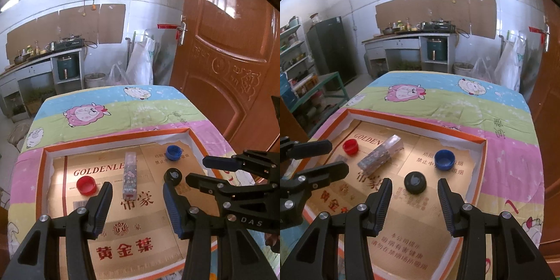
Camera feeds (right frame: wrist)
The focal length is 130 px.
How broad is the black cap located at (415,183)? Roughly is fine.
29mm.
